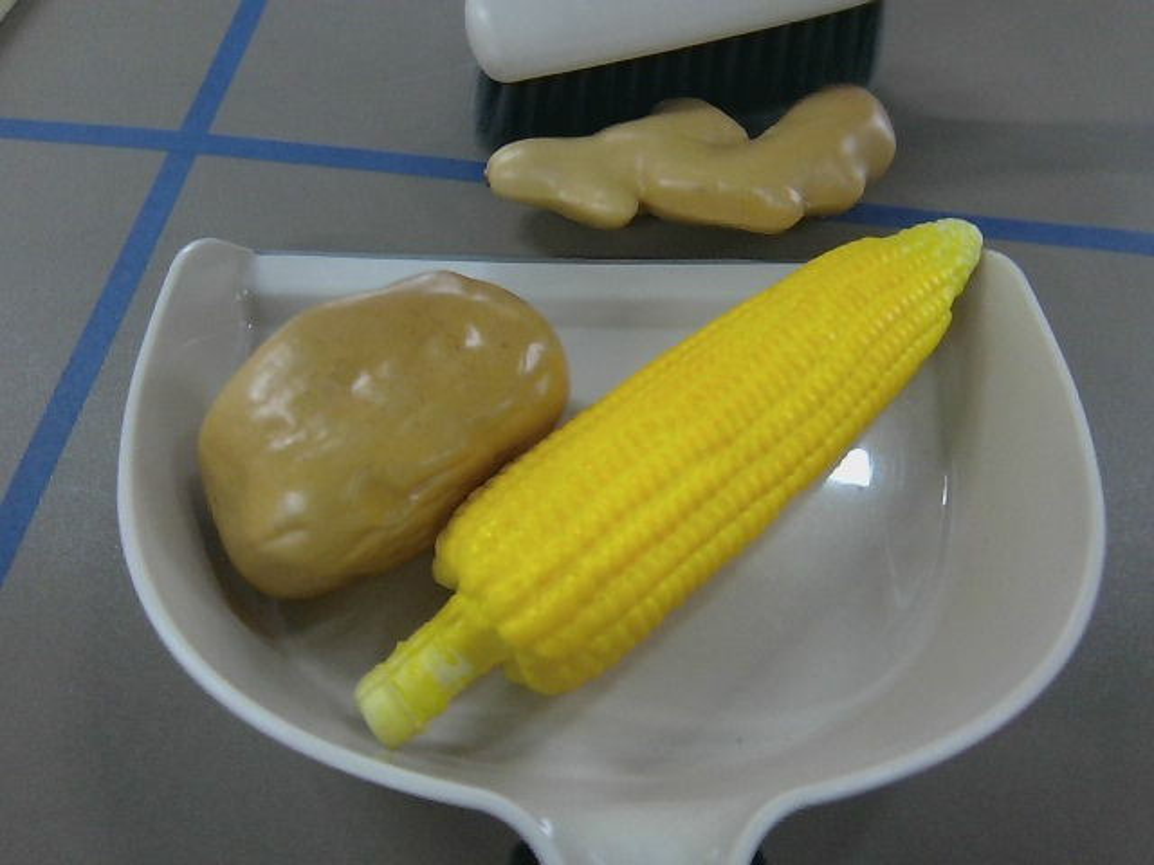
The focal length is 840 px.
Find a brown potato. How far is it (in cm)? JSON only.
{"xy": [390, 397], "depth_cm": 18.9}
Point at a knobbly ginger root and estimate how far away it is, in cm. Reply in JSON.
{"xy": [682, 163], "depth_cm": 25.8}
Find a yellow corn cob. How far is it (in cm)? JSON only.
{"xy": [574, 550], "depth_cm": 17.7}
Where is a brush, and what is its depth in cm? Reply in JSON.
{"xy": [570, 67], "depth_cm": 26.2}
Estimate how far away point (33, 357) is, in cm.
25.2
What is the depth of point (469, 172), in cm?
29.3
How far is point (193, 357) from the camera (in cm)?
22.1
